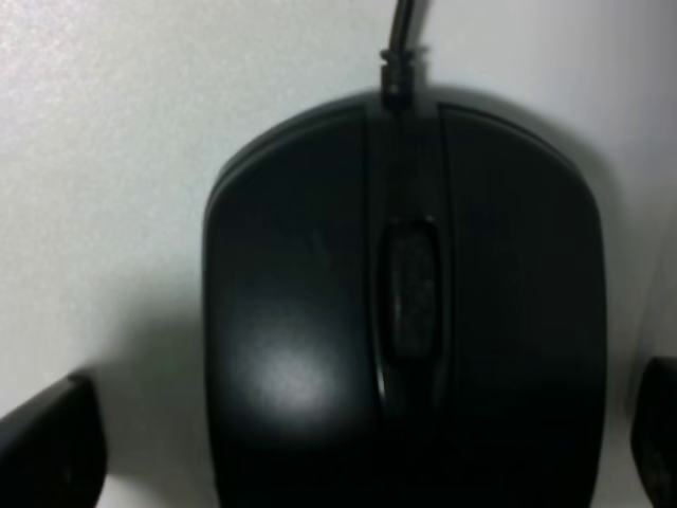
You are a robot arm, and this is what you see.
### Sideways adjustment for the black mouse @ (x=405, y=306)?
0.5 centimetres to the right

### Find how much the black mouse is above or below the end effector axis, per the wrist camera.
3.4 centimetres up

